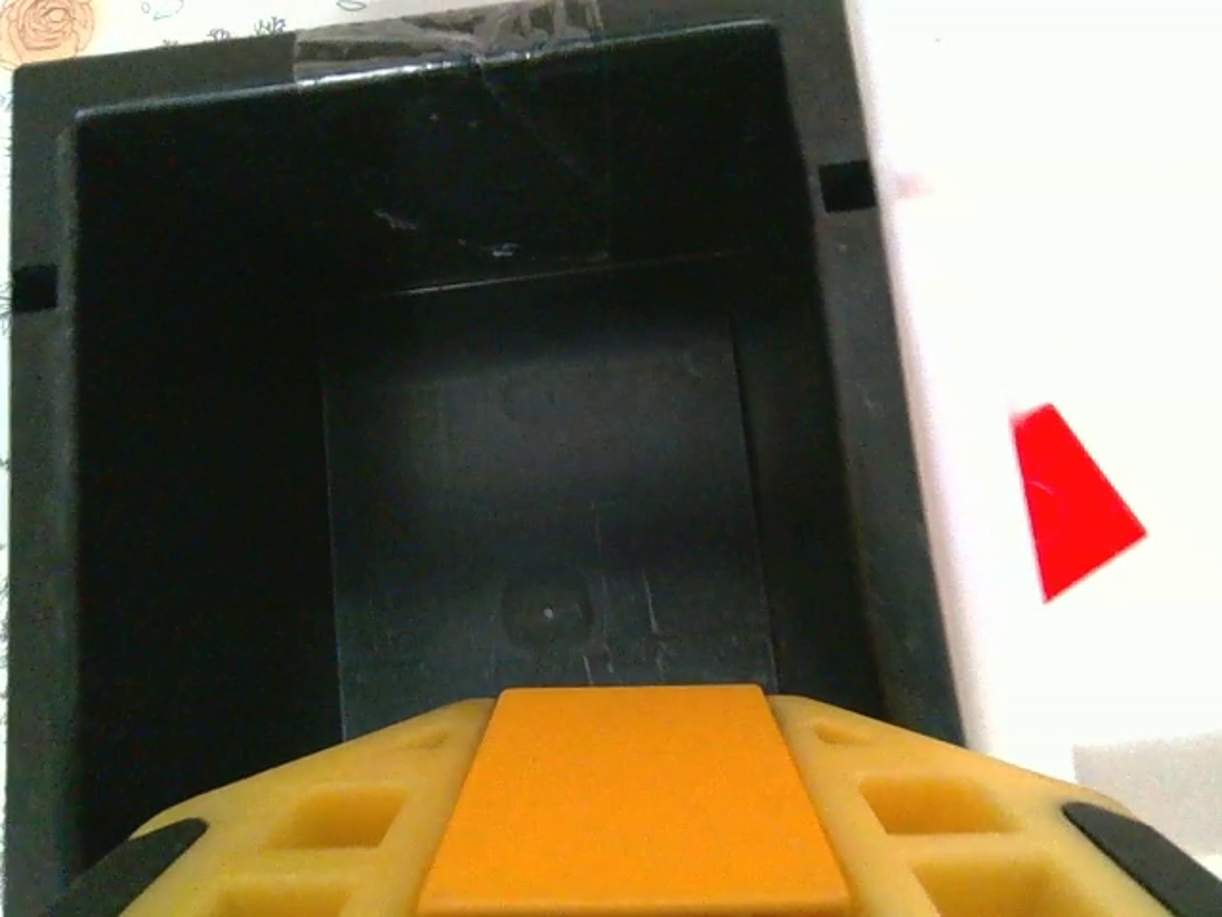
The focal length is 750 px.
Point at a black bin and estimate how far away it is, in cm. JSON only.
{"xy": [455, 362], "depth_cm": 17.6}
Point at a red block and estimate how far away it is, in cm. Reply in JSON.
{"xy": [1083, 524], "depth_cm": 14.2}
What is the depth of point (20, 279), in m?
0.10
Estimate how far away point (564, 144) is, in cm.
12.4
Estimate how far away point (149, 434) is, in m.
0.11
